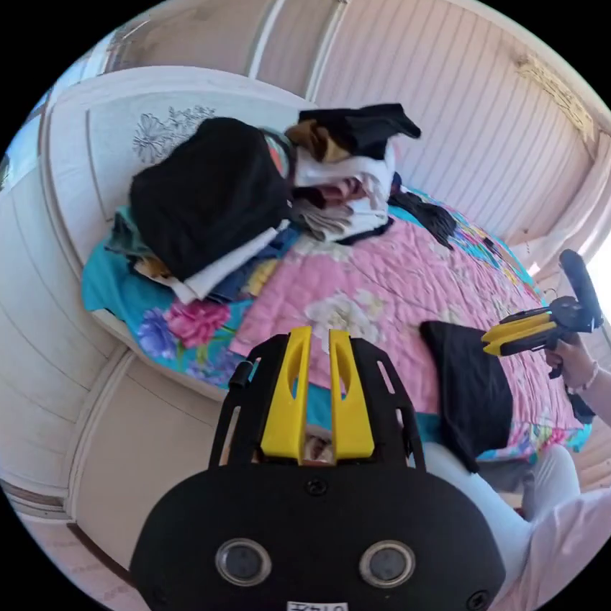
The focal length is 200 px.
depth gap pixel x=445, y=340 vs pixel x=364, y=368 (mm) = 266
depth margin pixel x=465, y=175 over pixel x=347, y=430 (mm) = 1273
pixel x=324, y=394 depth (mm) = 309
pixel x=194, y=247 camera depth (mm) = 268
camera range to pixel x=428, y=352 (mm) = 355
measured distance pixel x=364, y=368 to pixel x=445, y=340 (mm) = 375
